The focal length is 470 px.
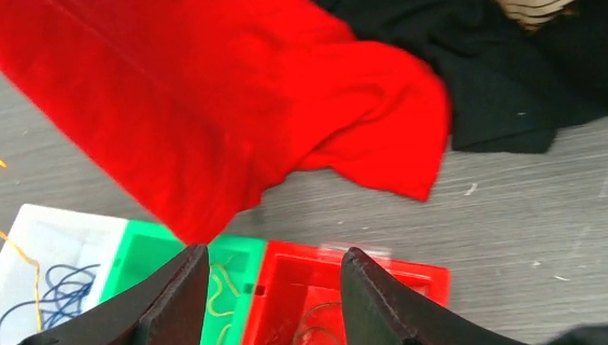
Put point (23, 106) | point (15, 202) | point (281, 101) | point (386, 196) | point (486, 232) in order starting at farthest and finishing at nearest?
1. point (23, 106)
2. point (15, 202)
3. point (281, 101)
4. point (386, 196)
5. point (486, 232)

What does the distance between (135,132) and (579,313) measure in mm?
304

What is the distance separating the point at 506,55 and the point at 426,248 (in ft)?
0.566

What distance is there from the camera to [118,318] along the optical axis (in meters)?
0.084

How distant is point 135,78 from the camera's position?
0.209 metres

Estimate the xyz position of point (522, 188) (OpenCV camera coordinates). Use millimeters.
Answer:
(166, 12, 362)

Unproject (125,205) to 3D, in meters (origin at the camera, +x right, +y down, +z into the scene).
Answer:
(-0.183, 0.034, 0.467)

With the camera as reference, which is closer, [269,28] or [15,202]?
[269,28]

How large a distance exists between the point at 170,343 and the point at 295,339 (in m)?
0.269

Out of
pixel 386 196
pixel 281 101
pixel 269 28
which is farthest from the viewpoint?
pixel 269 28

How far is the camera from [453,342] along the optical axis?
0.072 metres

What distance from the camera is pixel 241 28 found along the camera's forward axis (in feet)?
1.553

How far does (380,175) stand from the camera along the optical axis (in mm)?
392

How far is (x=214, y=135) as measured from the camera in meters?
0.265

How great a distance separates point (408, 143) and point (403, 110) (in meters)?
0.029

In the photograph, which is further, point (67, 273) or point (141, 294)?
point (67, 273)

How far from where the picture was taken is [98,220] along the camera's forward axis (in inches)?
14.50

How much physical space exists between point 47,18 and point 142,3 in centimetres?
27.5

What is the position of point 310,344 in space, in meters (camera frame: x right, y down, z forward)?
(0.005, 0.131, 0.349)

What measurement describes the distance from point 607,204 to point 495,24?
0.558 ft

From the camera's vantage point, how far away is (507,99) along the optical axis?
0.366m

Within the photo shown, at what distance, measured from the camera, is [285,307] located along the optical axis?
1.083ft

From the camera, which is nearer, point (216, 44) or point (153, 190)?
point (153, 190)
